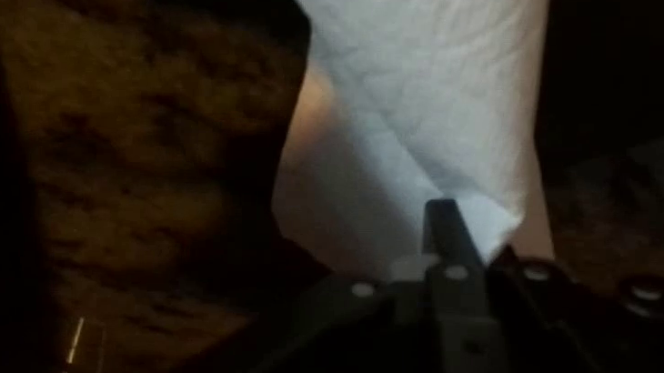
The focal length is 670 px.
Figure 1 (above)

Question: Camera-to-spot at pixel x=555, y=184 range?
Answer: 27.7 cm

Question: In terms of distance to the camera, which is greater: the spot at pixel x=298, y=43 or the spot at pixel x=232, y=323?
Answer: The spot at pixel x=232, y=323

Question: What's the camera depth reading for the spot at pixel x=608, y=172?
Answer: 27.4 cm

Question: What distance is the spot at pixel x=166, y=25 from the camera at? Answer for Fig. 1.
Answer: 19.8 cm

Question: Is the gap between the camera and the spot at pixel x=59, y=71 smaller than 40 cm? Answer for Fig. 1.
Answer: Yes

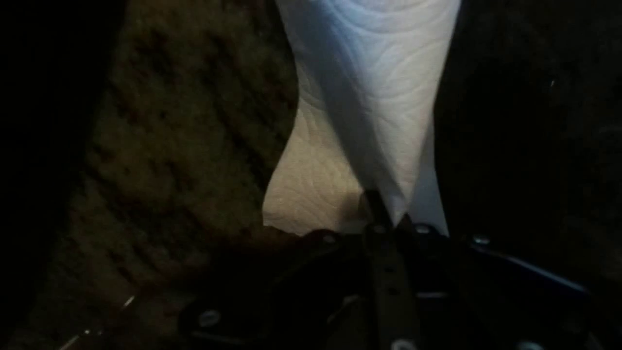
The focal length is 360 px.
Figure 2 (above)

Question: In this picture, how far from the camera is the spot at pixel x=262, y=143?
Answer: 19.4 cm

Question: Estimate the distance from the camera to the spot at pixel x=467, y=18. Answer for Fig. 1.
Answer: 15.2 cm

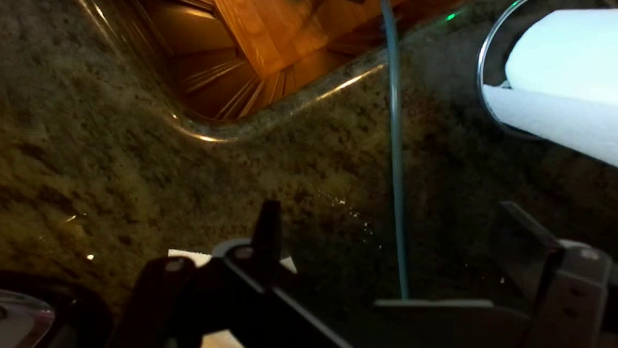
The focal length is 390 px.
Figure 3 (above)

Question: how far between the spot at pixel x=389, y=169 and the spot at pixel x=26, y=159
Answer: 31.5 cm

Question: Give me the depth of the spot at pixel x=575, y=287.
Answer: 9.3 cm

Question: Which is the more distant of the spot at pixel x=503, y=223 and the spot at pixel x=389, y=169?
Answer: The spot at pixel x=389, y=169

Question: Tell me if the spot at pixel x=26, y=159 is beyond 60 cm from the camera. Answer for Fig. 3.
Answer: No

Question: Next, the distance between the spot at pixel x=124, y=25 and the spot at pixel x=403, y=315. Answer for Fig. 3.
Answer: 32.2 cm

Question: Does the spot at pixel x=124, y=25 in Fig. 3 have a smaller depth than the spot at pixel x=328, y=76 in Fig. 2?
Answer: No

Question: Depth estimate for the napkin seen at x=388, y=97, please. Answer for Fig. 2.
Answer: 15.1 cm

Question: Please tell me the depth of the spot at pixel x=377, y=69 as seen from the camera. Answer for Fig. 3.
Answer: 32.4 cm

